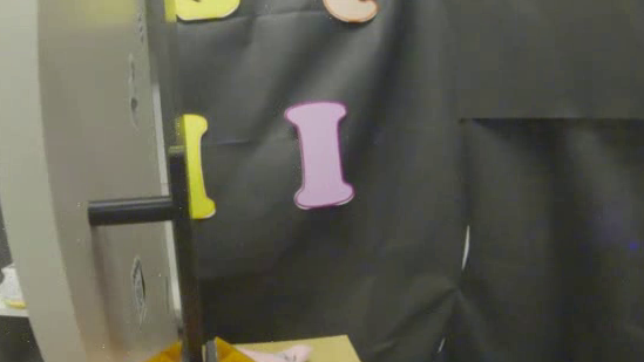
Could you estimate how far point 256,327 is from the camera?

53.2 cm

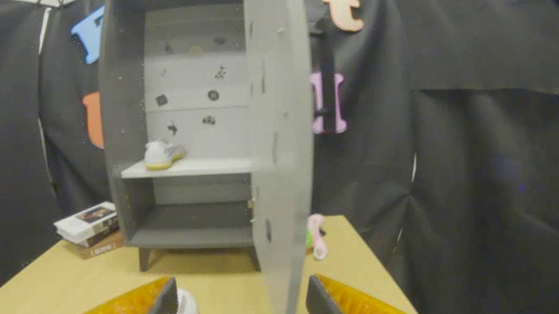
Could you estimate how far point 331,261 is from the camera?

76.1 cm

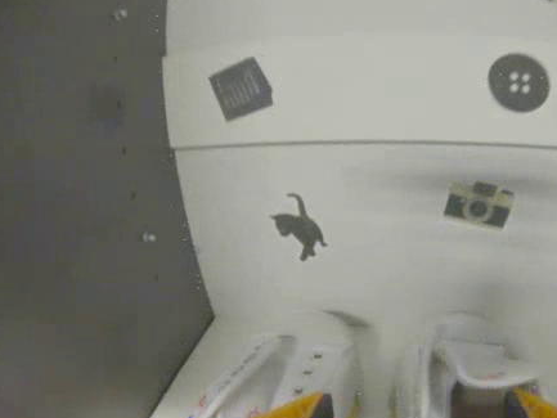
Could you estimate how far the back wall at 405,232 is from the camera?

25.7 cm

